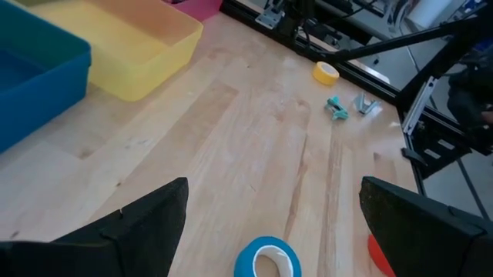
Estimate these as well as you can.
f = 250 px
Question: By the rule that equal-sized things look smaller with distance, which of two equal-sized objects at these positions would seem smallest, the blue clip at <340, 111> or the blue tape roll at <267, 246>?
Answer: the blue clip

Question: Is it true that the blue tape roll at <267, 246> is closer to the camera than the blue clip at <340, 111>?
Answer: yes

